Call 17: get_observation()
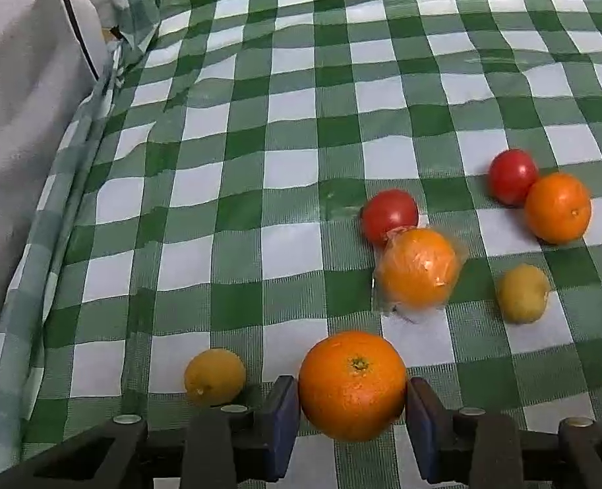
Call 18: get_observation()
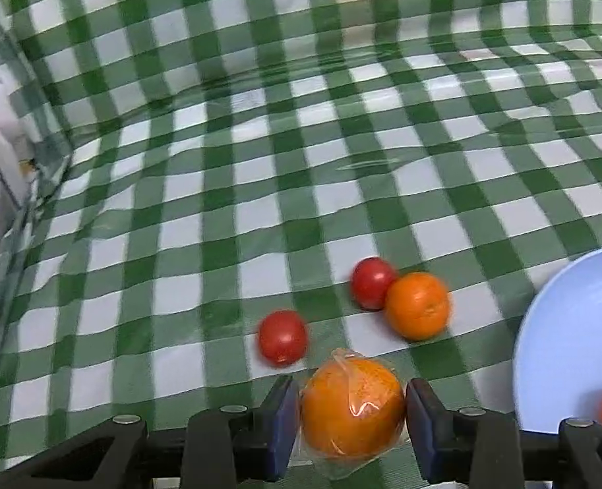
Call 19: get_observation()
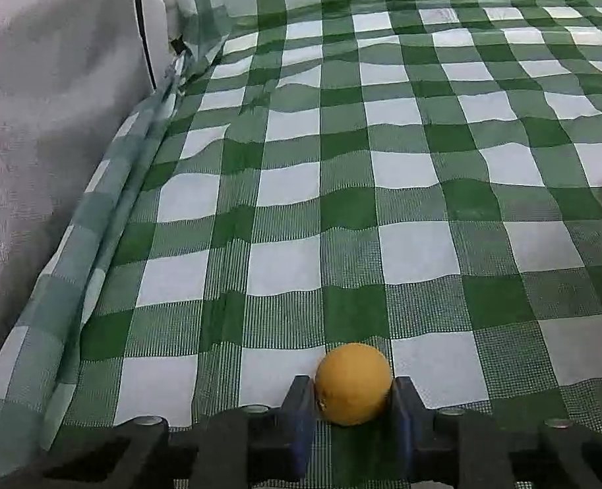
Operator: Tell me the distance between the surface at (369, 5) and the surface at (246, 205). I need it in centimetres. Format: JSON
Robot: {"estimate_cm": 28.4}
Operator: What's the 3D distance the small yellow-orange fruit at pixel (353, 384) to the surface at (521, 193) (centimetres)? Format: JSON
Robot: {"estimate_cm": 15.1}
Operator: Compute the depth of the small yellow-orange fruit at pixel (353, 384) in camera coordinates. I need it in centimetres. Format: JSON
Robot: {"estimate_cm": 14.0}
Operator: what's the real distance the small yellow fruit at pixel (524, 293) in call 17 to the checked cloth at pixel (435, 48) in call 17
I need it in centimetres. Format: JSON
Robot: {"estimate_cm": 22.1}
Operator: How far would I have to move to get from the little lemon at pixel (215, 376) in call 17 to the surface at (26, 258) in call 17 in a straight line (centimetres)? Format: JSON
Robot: {"estimate_cm": 14.2}
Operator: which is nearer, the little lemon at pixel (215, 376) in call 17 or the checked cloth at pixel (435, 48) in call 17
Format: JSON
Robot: {"estimate": "little lemon"}
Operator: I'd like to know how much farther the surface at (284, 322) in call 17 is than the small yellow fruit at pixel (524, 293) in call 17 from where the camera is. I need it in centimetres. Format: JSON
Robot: {"estimate_cm": 3.3}
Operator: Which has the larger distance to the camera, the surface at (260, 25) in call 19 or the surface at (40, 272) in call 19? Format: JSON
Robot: {"estimate": "surface at (260, 25) in call 19"}
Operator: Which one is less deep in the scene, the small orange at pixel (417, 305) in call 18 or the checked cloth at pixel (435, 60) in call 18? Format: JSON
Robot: {"estimate": "small orange"}
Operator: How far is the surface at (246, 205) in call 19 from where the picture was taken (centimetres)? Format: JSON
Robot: {"estimate_cm": 25.3}
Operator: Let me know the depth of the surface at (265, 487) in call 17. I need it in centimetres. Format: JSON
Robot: {"estimate_cm": 19.9}
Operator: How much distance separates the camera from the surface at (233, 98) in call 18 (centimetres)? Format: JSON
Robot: {"estimate_cm": 49.1}
